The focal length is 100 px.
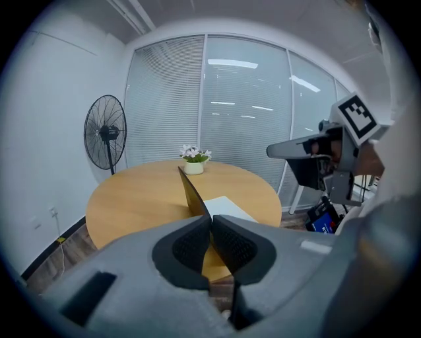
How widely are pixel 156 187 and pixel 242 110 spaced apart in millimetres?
1078

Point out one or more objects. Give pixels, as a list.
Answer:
- dark cover (192,192)

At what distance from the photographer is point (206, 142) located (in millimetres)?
1082

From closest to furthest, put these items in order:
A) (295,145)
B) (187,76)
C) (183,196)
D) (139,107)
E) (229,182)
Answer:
1. (295,145)
2. (183,196)
3. (229,182)
4. (187,76)
5. (139,107)

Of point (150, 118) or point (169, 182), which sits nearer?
point (169, 182)

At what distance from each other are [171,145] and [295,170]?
1.167m

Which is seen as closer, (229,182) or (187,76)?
(229,182)

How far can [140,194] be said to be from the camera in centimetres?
36.2

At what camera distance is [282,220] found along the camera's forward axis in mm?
1126

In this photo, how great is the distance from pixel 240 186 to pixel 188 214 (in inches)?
12.28

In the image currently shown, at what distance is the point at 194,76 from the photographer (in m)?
0.860

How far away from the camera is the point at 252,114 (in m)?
0.962

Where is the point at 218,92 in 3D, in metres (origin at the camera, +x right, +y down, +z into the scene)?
(0.089, -0.827, 0.912)

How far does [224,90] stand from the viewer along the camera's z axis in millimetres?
902

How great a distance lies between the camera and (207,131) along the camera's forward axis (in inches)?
41.16

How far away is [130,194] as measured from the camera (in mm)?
344

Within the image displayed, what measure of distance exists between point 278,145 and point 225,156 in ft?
3.207

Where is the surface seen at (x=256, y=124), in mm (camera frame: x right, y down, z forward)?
(518, -498, 991)
